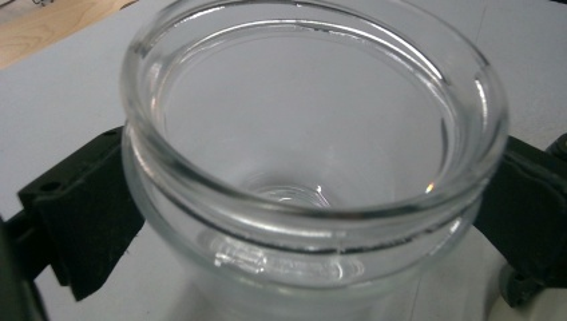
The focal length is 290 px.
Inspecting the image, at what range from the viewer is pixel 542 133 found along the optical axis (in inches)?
8.03

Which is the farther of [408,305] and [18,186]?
[18,186]

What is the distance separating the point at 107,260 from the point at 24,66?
8.71 inches

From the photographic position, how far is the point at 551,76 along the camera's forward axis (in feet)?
0.812

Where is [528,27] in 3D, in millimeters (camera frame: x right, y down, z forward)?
(253, -138, 298)

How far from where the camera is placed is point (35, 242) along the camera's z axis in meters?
0.056

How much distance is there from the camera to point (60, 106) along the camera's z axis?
0.189 metres

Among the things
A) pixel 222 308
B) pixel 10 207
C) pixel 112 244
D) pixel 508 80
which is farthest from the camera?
pixel 508 80

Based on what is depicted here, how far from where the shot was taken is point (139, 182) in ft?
0.241

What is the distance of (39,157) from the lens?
0.542 ft

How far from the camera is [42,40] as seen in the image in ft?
0.843

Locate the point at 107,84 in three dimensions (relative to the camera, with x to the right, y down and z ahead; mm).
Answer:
(-125, -54, 204)

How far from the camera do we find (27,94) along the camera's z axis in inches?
7.59

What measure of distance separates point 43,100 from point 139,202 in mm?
177

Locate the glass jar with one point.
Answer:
(314, 154)

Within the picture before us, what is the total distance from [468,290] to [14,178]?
24.0 centimetres

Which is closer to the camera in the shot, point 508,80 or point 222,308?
point 222,308

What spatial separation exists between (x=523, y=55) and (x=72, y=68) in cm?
38.0
